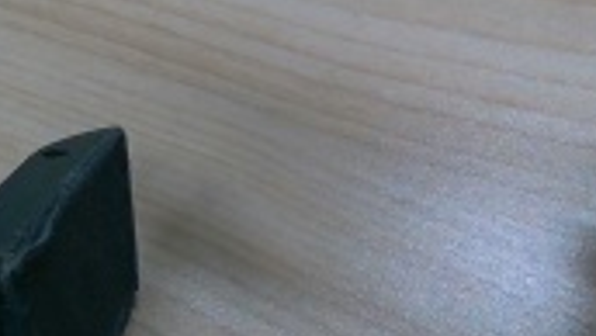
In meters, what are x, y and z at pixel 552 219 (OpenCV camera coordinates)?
(0.037, 0.008, 0.109)

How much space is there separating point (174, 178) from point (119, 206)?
0.025 m

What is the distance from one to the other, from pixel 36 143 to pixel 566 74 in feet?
0.277

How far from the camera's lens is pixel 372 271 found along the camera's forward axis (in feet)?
0.348

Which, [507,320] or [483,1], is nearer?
[507,320]

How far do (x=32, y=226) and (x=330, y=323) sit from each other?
47mm

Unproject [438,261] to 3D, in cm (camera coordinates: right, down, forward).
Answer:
(2.0, 1.3, 10.6)

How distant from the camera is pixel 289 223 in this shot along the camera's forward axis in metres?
0.110

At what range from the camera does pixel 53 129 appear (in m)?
0.118

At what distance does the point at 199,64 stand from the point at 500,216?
53mm

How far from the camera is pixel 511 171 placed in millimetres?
112

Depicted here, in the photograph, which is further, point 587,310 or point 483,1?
point 483,1

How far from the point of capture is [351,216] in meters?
0.110

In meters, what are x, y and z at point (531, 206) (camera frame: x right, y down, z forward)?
(0.035, 0.006, 0.110)

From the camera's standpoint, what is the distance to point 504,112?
0.385ft

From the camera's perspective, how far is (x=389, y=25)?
0.125 meters

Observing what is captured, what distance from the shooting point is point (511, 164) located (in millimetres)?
113

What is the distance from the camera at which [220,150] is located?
11.6cm

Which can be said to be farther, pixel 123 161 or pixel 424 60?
pixel 424 60

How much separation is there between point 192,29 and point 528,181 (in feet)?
0.195

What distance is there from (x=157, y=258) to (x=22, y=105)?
0.035m
